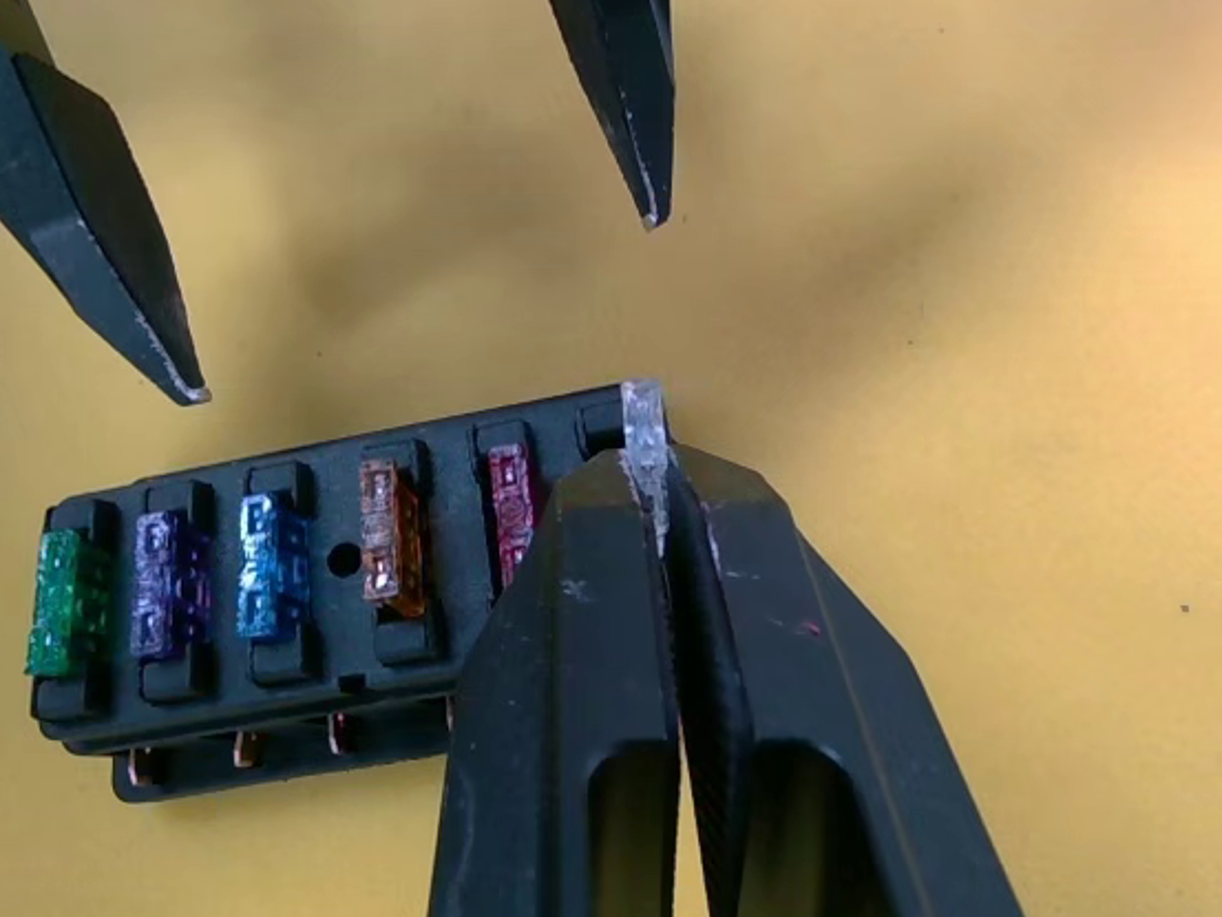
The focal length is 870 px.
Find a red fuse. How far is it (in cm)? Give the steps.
Position in the image: (390, 531)
Edge pixels: (390, 462), (394, 610)
Size in pixels = √((394 − 390)² + (610 − 462)²) = 148 px
True size ≈ 2.0 cm
Distance from the camera = focal length × true size ÷ size in pixels = 870 × 2.0 ÷ 148 = 11.8 cm
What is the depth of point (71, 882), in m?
0.13
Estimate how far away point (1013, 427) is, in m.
0.14
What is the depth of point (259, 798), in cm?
13.1
